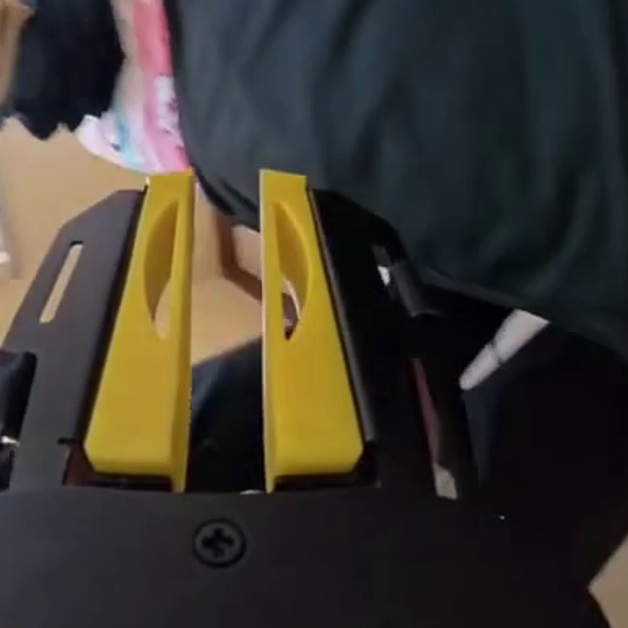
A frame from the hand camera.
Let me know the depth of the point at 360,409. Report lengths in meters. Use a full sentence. Seen from the camera, the point at 360,409 lies at a depth of 0.074m.
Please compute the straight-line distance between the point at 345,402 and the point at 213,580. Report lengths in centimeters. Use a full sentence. As the crow flies, the point at 345,402 to the point at 213,580 is 3.4cm.
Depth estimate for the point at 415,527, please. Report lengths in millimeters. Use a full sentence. Measured from the camera, the point at 415,527 is 57mm away.
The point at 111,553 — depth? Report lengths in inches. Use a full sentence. Along the camera's viewing axis, the point at 111,553 is 1.9in out.
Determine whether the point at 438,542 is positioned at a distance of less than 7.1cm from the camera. Yep.
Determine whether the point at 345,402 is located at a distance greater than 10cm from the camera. Nope.
